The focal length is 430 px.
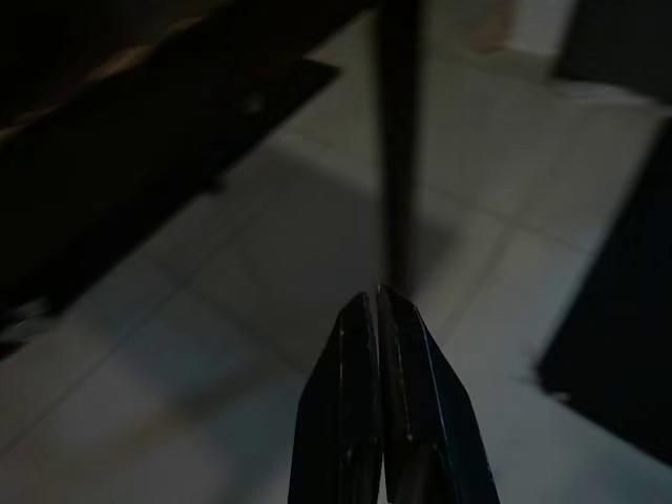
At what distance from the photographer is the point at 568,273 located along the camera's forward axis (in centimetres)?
86.7

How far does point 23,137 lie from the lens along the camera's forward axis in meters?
0.189

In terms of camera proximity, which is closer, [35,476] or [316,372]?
[316,372]

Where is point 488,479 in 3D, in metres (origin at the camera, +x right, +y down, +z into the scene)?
(0.022, 0.034, 0.065)

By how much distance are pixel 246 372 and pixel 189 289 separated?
237mm

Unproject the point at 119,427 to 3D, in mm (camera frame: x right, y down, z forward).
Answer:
(-413, 330, 804)

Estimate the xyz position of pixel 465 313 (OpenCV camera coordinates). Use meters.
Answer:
(0.244, 0.122, 0.842)

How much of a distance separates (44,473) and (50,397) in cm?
13.4

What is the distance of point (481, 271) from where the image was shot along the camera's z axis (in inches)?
35.01

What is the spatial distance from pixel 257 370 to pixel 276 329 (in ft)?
0.284

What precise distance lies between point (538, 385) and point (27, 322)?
977 mm

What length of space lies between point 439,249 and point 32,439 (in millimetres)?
878

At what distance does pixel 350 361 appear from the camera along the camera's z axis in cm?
7.8

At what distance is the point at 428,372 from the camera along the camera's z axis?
7.6 cm

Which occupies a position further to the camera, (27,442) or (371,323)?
(27,442)

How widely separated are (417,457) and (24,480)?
100.3 cm

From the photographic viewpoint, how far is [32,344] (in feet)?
2.954

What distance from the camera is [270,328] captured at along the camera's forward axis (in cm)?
86.5

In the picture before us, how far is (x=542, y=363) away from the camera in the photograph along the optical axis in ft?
2.547

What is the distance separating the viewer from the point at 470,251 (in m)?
0.919
